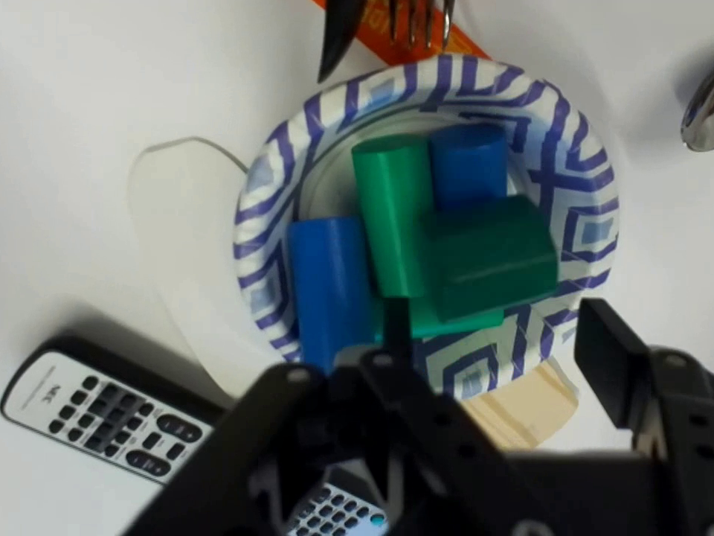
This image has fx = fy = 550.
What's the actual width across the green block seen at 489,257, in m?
0.044 m
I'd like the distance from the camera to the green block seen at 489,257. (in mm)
186 mm
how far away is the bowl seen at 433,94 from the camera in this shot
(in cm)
18.1 cm
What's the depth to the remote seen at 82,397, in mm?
235 mm
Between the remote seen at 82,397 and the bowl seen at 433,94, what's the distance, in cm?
19.3 cm
